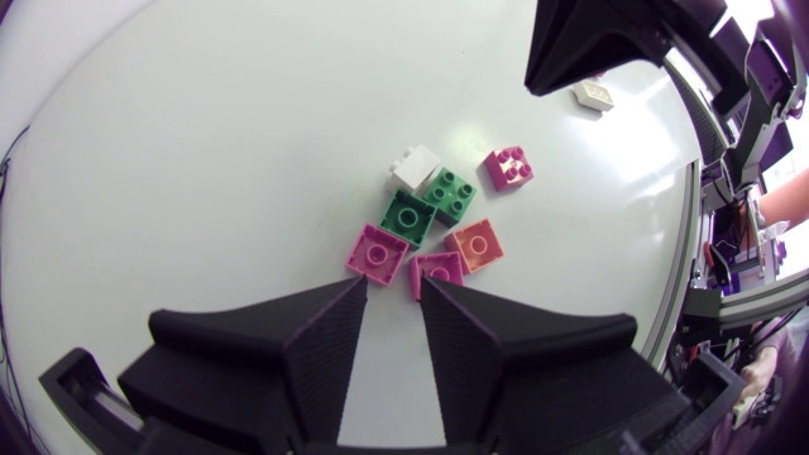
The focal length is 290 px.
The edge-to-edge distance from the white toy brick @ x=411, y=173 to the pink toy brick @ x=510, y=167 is 5.5 centimetres.
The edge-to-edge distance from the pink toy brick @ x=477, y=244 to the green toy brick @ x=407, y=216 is 1.5 centimetres.
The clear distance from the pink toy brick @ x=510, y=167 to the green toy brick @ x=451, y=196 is 3.4 centimetres.
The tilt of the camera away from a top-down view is 19 degrees.
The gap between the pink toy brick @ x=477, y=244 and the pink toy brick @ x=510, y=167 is 4.0 centimetres.
